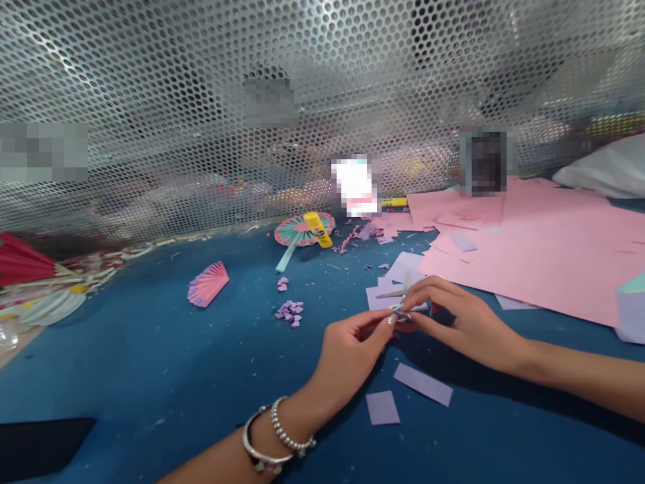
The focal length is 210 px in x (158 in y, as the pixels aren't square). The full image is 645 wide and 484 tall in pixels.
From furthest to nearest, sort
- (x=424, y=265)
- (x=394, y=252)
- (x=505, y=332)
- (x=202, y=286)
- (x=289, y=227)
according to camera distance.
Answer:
(x=289, y=227)
(x=202, y=286)
(x=394, y=252)
(x=424, y=265)
(x=505, y=332)

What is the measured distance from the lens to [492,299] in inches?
9.74

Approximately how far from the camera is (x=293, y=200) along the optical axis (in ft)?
1.723

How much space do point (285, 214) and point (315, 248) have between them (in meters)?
0.178

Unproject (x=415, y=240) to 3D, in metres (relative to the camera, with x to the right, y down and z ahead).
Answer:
(0.169, -0.004, 0.368)

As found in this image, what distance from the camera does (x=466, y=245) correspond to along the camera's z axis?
322 mm

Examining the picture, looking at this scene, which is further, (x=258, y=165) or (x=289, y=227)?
(x=289, y=227)

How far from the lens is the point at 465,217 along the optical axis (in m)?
0.372

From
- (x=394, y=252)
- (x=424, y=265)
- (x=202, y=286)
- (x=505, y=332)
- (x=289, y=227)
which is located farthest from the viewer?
(x=289, y=227)

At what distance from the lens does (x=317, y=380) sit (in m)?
0.199

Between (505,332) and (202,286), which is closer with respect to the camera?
(505,332)

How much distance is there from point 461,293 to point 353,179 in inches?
14.23

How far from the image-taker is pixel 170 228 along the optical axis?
61.5 centimetres

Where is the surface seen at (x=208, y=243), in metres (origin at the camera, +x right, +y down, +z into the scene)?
(-0.284, 0.006, 0.561)

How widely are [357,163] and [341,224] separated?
0.176m

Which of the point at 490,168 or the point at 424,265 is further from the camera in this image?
the point at 490,168

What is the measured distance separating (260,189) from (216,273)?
25.2 centimetres

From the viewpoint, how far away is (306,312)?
314 mm

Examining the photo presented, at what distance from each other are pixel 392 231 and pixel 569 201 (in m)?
0.329

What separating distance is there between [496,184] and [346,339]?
17.96 inches

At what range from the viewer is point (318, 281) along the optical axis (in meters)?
0.355

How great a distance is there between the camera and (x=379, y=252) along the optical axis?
37.1 cm

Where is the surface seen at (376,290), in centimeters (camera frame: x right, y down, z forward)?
(8.1, 9.6, 30.7)
